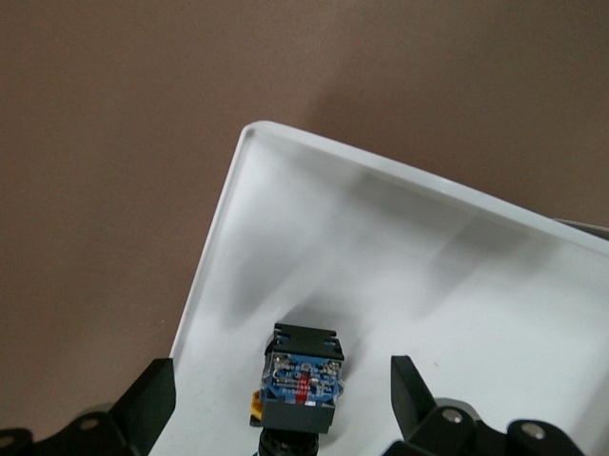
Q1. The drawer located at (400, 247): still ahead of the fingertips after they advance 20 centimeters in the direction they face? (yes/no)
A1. No

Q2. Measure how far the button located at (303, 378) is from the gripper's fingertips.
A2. 48 millimeters

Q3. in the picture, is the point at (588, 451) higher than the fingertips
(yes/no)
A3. No

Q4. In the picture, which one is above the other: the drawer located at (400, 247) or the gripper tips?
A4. The drawer located at (400, 247)

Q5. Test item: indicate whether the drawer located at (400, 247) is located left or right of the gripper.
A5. Right

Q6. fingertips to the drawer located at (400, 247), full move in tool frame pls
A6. Right by 76 millimeters, then up by 37 millimeters, then forward by 92 millimeters

